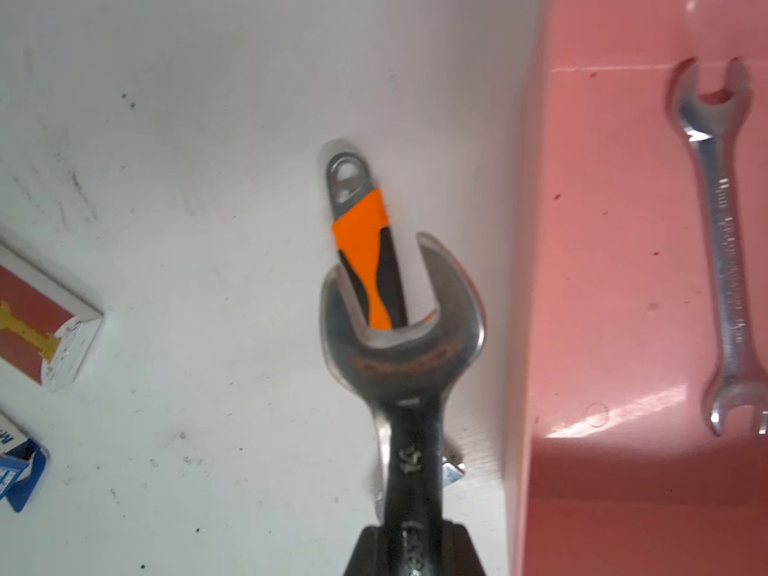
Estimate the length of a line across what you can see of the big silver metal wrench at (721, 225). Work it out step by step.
Physical span ≈ 14.1 cm
Opposite edges: (710, 103), (739, 406)
Span in the image = √((739 − 710)² + (406 − 103)²) = 304 px
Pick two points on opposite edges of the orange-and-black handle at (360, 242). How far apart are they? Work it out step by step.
Physical span ≈ 2.6 cm
Opposite edges: (338, 248), (390, 235)
Span in the image = √((390 − 338)² + (248 − 235)²) = 54 px
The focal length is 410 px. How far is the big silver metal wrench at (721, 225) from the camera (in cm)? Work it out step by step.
Depth = focal length × physical span ÷ span in the image = 410 × 14.1 ÷ 304 = 19.0 cm
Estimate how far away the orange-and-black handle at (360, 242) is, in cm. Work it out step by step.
Depth = focal length × physical span ÷ span in the image = 410 × 2.6 ÷ 54 = 19.7 cm
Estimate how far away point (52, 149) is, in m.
0.215
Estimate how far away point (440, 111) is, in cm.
19.6
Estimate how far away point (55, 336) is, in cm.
21.8
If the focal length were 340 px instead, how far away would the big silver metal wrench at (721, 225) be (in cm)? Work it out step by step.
Depth = focal length × physical span ÷ span in the image = 340 × 14.1 ÷ 304 = 15.8 cm
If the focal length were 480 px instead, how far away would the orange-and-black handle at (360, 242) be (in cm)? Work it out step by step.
Depth = focal length × physical span ÷ span in the image = 480 × 2.6 ÷ 54 = 23.1 cm
